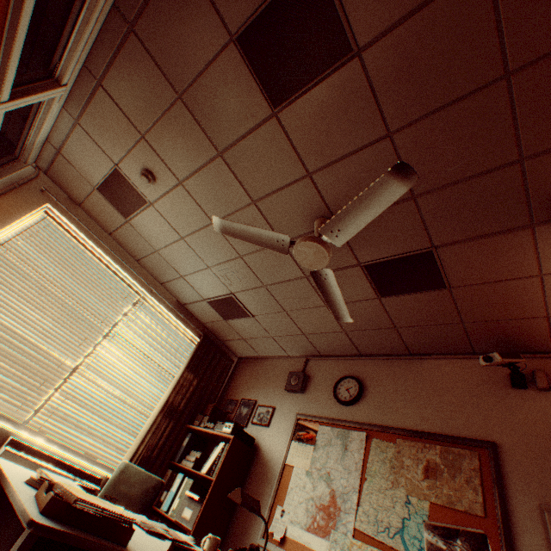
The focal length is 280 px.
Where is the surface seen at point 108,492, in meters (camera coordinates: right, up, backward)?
(-1.80, -2.33, -2.96)

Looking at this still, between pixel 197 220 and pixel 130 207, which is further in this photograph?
pixel 130 207

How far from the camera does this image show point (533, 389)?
2684 millimetres

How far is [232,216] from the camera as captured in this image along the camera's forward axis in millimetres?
3070

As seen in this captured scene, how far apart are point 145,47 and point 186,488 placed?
15.4ft

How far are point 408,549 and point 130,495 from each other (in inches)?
108

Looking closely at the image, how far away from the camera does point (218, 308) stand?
458cm

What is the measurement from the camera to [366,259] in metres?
2.82

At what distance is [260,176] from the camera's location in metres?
2.59

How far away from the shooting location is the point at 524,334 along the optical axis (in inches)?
108

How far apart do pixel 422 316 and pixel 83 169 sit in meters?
4.41

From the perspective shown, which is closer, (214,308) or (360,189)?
(360,189)

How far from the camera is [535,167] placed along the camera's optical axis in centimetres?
181

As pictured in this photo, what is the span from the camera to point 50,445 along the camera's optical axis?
3.36m

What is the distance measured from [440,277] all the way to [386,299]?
0.62 metres

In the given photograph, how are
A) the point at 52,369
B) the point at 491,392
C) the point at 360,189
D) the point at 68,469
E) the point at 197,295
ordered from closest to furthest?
1. the point at 360,189
2. the point at 491,392
3. the point at 68,469
4. the point at 52,369
5. the point at 197,295

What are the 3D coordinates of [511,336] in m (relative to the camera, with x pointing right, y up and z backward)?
(2.42, -0.62, -2.83)

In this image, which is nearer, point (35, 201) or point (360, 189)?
point (360, 189)

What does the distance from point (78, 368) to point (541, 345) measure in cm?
552

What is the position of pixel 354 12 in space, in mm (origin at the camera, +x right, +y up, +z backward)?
(463, 1545, -1618)

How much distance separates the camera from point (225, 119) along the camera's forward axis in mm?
2338

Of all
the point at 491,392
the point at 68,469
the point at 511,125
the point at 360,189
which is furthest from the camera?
the point at 68,469

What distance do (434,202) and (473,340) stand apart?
1817 millimetres
